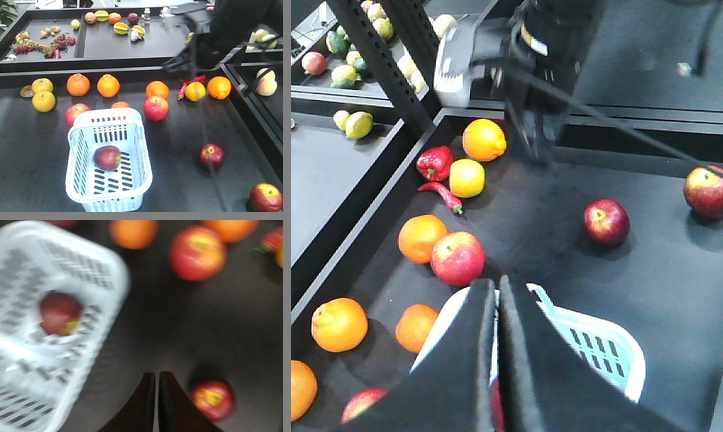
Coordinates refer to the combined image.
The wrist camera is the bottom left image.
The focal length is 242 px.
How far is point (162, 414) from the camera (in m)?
0.101
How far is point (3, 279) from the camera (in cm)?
35.9
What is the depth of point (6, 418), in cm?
30.5
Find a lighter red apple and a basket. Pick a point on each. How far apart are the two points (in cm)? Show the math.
Lighter red apple: at (197, 251), depth ≈ 37.5 cm
Basket: at (105, 274), depth ≈ 36.5 cm
Gap in the image plane ≈ 14.4 cm
Depth gap = 37.5 − 36.5 = 1.0 cm
Total distance = √(gap in the image plane² + depth gap²) = √(14.4² + 1.0²) = 14.4 cm
